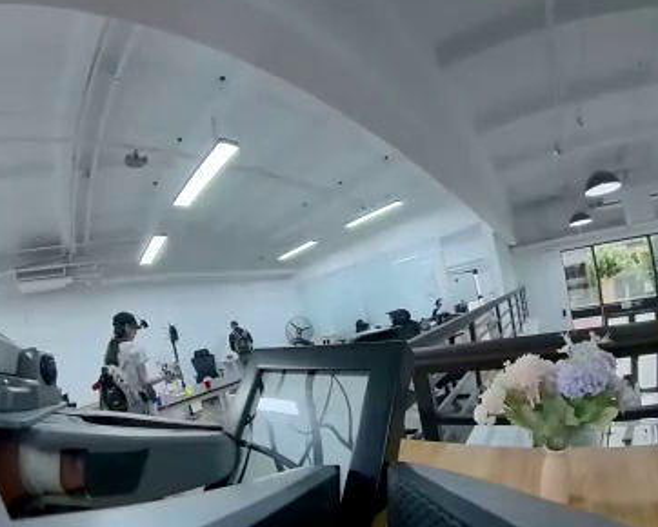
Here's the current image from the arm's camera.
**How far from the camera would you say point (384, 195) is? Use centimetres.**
553

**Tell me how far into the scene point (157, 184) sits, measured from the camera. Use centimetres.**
384

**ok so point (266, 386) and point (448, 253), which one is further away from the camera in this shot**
point (448, 253)

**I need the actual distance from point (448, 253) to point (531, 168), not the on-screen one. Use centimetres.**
238

